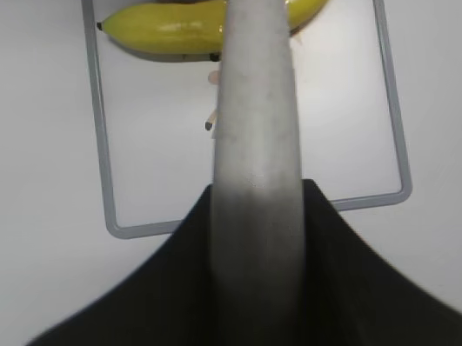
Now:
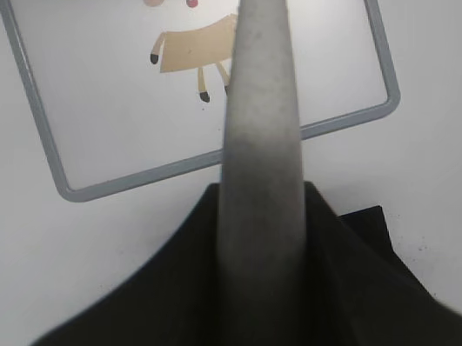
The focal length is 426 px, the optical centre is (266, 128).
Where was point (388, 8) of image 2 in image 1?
[408, 113]
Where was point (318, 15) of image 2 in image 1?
[350, 110]
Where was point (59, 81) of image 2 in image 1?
[126, 133]
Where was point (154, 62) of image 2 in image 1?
[208, 128]
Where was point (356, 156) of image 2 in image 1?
[367, 234]
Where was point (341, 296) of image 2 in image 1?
on the gripper
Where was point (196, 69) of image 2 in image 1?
hidden
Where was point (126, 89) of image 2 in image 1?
[180, 148]
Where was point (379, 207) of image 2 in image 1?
hidden
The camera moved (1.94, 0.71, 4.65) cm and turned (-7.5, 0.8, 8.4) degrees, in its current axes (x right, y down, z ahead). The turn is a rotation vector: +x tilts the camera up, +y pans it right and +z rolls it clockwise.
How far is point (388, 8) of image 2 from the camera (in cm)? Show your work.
In image 1: (408, 113)
Lens distortion: small
With the camera's turn undone = (408, 113) rotated by (7.5, -0.8, -8.4) degrees = (396, 36)
Shift in y = 36 - 8 = 28 px
Pixels from centre = 36 - 128 = -92 px
Depth = (focal length × move down - pixels from centre × move ahead) / shift = (426 × 0.71 - (-92) × 4.65) / 28 = (302.46 - (-427.8)) / 28 = 730.26 / 28 = 26.1 cm
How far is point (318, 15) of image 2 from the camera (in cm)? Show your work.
In image 1: (350, 110)
Lens distortion: small
With the camera's turn undone = (350, 110) rotated by (7.5, -0.8, -8.4) degrees = (337, 42)
Shift in y = 42 - 15 = 27 px
Pixels from centre = 42 - 128 = -86 px
Depth = (focal length × move down - pixels from centre × move ahead) / shift = (426 × 0.71 - (-86) × 4.65) / 27 = (302.46 - (-399.9)) / 27 = 702.36 / 27 = 26.0 cm
